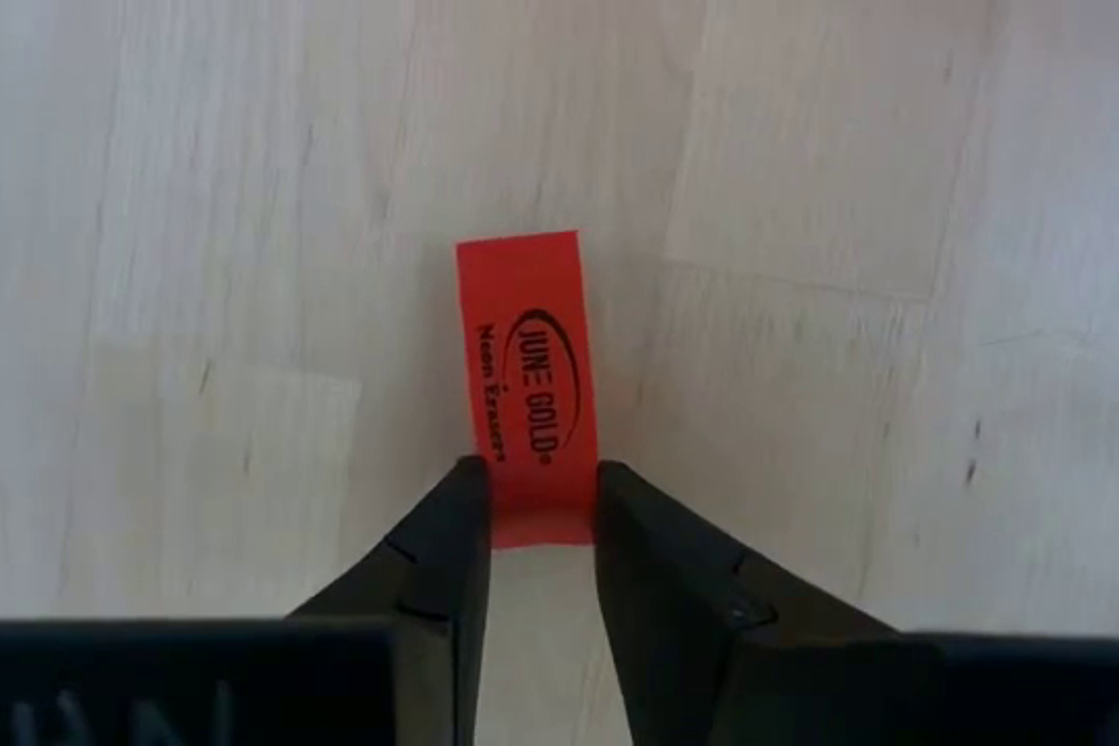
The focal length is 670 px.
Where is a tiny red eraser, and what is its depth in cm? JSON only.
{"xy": [525, 384], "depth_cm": 10.3}
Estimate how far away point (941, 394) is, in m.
0.11
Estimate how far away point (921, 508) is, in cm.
11.6
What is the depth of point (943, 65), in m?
0.11
